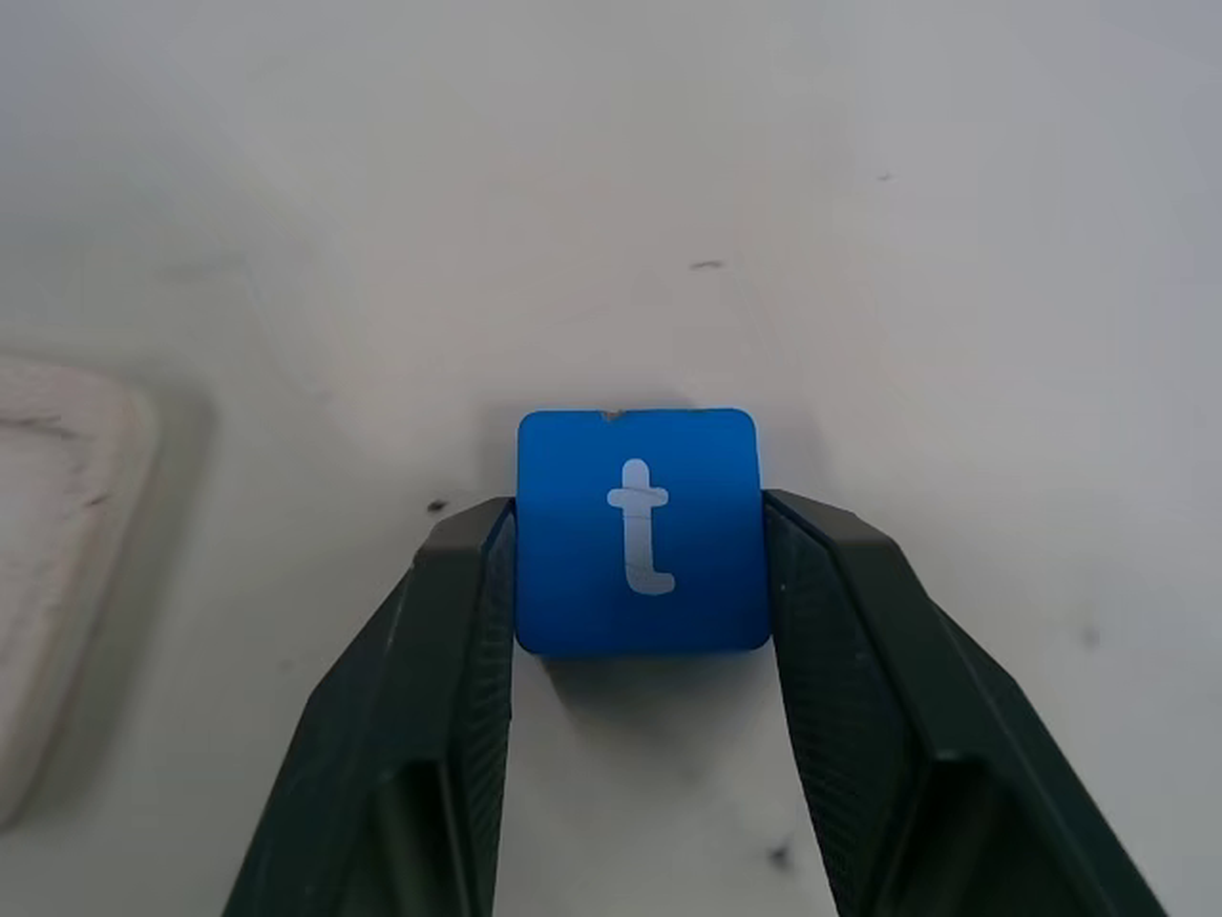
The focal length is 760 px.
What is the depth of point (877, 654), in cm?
6.4
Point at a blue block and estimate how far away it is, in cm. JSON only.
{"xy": [642, 562], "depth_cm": 9.4}
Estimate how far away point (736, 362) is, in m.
0.12
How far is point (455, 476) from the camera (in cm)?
11.2
